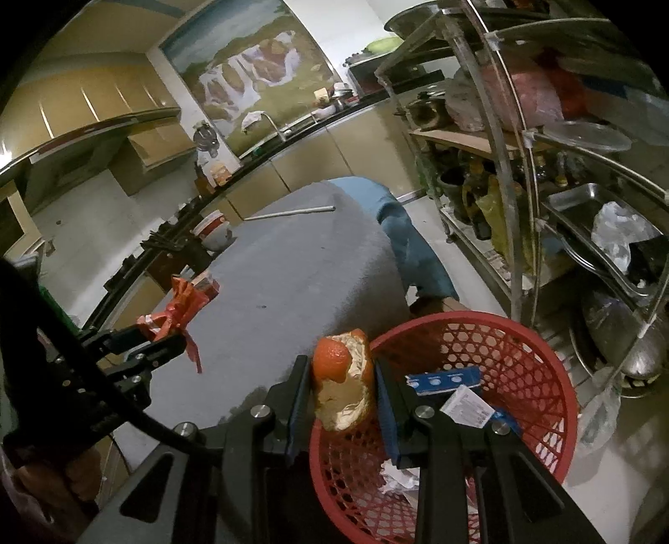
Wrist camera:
1. How far off is the red basket at (x=544, y=377) from whoever took this picture in centimetres? Format: JSON
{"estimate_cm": 16.4}
2. Roughly how far is the spot at pixel (x=279, y=300) from the red basket at (x=544, y=377) in the actual scene in centimetres? Format: JSON
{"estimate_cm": 31.6}
3. Depth to the spot at pixel (x=512, y=360), please. Report lengths in centimetres. Format: JSON
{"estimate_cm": 21.1}
4. Of the spot at pixel (x=270, y=200) and the spot at pixel (x=146, y=388), is the latter farther from the camera? Format: JSON
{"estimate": false}
5. Depth estimate for the spot at pixel (x=527, y=246), please. Report lengths in centimetres. Format: JSON
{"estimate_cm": 49.1}
6. Give the depth of the spot at pixel (x=342, y=399) relative to the camera. Report lengths in centimetres. Format: JSON
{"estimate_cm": 10.2}
7. Quick one: the spot at pixel (x=475, y=463) nearer the lens than the spot at pixel (x=279, y=300)? Format: JSON
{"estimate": true}
8. Measure how far the spot at pixel (x=146, y=388) and the spot at pixel (x=512, y=360) are from each other. Report lengths in centimetres. Format: JSON
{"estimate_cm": 30.5}
